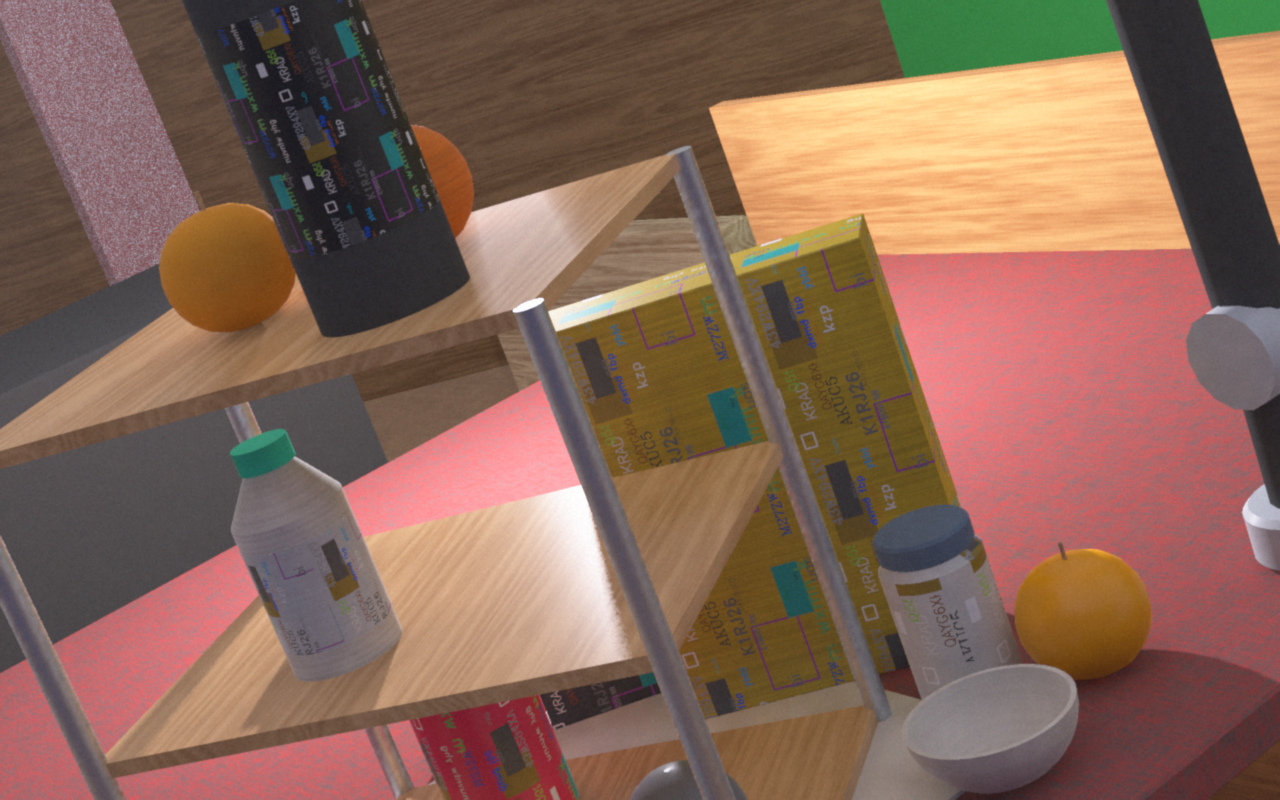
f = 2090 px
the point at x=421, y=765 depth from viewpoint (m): 1.38
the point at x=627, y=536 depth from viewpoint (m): 0.92
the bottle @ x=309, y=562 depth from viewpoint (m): 1.04
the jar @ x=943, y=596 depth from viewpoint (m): 1.15
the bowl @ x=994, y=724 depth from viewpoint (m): 1.13
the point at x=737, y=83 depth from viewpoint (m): 4.50
